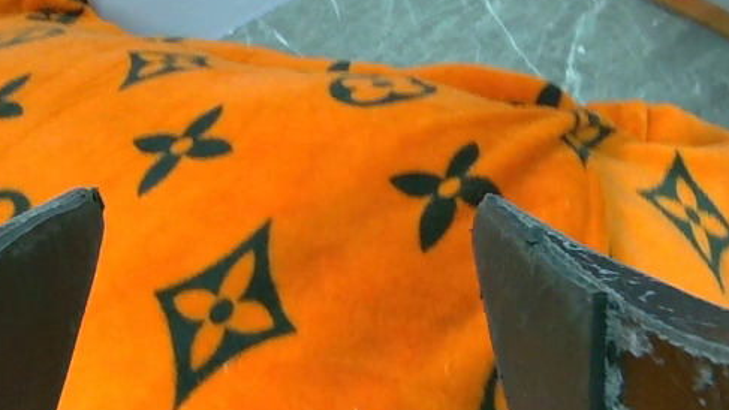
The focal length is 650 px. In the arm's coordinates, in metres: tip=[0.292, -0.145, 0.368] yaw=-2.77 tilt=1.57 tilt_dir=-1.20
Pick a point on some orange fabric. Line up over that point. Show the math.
Orange fabric: at (283, 356)
Spot straight below the gripper: (355, 374)
Error right in the image ~ -0.027 m
Error up in the image ~ 0.008 m
Image right, in the arm's axes = (cos(yaw), sin(yaw)) = (cos(-2.77), sin(-2.77)) = (-0.932, -0.363)
Image up, in the arm's axes = (-sin(yaw), cos(yaw)) = (0.363, -0.932)
Move = error right * image right + error up * image up = -0.027 * (-0.932, -0.363) + 0.008 * (0.363, -0.932) = (0.028, 0.002) m
Goal = tip + move = (0.292, -0.145) + (0.028, 0.002) = (0.320, -0.143) m
Distance to move = sqrt(0.028**2 + 0.002**2) = 0.028 m
Already lined up (within 0.02 m)? 0.028 >= 0.02, so no
